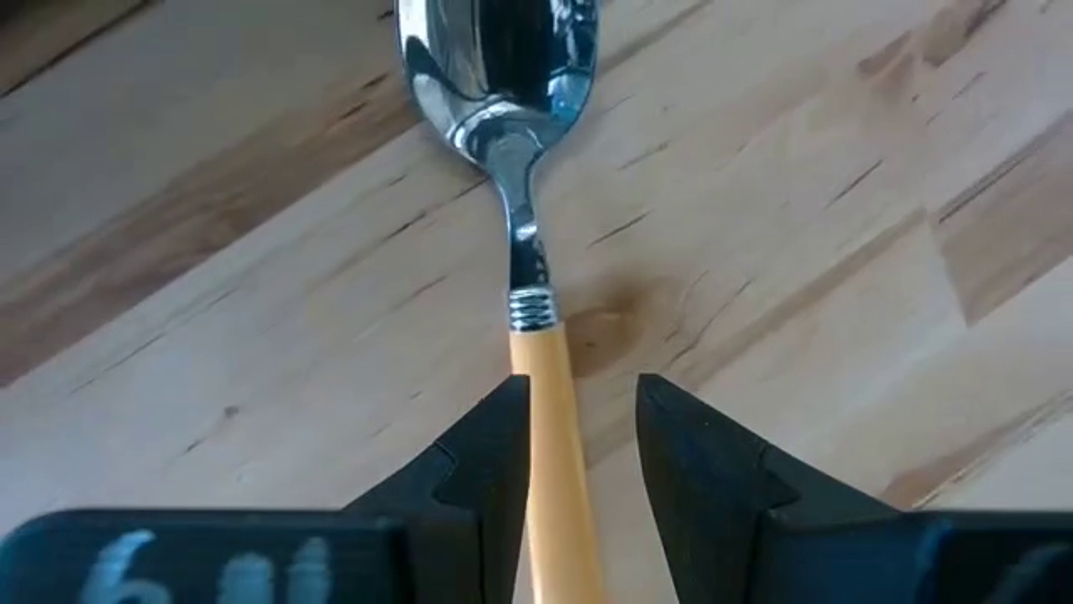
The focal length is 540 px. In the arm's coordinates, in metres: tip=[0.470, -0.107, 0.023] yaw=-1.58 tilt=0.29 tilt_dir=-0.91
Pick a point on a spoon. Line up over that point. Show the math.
Spoon: at (535, 319)
Spot straight below the gripper: (562, 371)
Gap right in the picture ≈ -0.006 m
Gap up in the picture ≈ 0.013 m
Picture right, in the arm's axes = (cos(yaw), sin(yaw)) = (cos(-1.58), sin(-1.58)) = (-0.009, -1.000)
Picture up, in the arm's axes = (-sin(yaw), cos(yaw)) = (1.000, -0.009)
Move = gap right * picture right + gap up * picture up = -0.006 * (-0.009, -1.000) + 0.013 * (1.000, -0.009) = (0.013, 0.006) m
Target = tip + move = (0.470, -0.107) + (0.013, 0.006) = (0.483, -0.101) m
Distance to move = sqrt(0.013^2 + 0.006^2) = 0.014 m
Lined up to begin with (within 0.02 m)? 0.014 < 0.02, so yes
